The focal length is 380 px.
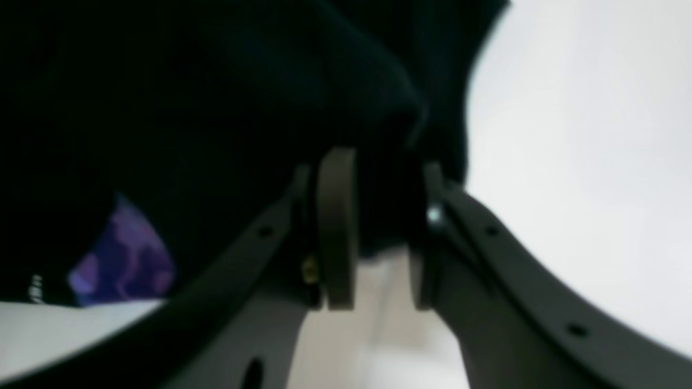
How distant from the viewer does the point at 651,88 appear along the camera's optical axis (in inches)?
4.92

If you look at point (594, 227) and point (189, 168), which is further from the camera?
point (189, 168)

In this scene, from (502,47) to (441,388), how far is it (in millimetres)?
140

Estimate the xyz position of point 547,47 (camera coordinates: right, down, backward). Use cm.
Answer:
(7.8, -5.7, -14.1)

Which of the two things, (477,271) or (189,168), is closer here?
(477,271)

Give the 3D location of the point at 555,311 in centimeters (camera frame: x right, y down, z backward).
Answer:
(3.3, 1.8, -5.7)

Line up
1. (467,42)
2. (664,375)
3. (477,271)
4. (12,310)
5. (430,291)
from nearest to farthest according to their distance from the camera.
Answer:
(664,375) → (477,271) → (430,291) → (467,42) → (12,310)

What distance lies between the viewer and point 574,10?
0.451 ft

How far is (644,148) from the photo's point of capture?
0.411 ft

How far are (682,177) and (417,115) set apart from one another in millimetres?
93

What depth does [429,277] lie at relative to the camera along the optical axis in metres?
0.099

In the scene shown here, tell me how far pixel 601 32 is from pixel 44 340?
1.239 ft

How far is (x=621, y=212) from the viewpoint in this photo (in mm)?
127

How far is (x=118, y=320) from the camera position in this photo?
0.229 m

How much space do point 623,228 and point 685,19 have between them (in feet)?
0.248

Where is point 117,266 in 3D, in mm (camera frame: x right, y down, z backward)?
(-119, 38, -211)

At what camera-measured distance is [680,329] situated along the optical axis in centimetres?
11.8

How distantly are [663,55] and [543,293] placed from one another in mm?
119

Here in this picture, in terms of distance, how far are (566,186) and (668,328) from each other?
58 millimetres

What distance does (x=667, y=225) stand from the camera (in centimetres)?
12.1

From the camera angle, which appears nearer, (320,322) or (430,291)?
(430,291)

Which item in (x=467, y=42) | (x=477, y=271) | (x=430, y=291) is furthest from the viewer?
(x=467, y=42)

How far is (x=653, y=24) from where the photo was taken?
125 mm
